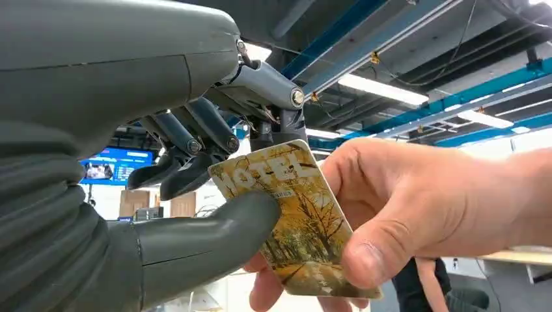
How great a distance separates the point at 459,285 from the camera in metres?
2.090
